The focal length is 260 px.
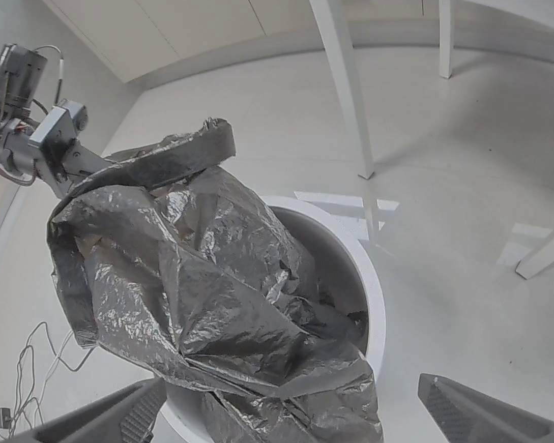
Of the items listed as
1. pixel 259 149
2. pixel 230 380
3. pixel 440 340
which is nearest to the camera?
pixel 230 380

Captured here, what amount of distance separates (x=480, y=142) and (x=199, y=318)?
0.594 m

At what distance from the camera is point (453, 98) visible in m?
0.511

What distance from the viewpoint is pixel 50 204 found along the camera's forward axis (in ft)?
3.684

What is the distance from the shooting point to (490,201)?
0.386 meters

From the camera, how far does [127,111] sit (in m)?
1.157

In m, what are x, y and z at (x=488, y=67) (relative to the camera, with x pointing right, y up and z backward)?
(0.536, 0.413, -0.513)

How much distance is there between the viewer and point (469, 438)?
48mm

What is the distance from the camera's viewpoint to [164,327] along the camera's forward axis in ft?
0.328

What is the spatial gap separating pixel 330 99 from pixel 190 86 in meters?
0.651

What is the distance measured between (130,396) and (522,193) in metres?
0.587

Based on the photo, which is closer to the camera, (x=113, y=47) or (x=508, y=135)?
(x=508, y=135)

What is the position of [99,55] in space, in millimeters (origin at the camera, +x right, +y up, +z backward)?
(-780, 748, -941)

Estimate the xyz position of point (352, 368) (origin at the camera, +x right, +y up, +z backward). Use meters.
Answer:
(0.038, -0.074, -0.118)

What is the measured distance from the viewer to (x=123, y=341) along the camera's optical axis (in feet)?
0.342

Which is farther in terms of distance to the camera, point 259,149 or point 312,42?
point 312,42

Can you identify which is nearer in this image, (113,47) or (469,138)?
(469,138)

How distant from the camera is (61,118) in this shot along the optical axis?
0.201 metres

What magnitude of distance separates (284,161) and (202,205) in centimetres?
47.2

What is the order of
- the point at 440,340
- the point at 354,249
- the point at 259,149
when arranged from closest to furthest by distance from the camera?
the point at 354,249 < the point at 440,340 < the point at 259,149

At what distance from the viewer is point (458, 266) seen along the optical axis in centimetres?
36.5

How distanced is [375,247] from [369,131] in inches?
10.73

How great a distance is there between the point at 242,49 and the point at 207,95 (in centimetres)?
21.1
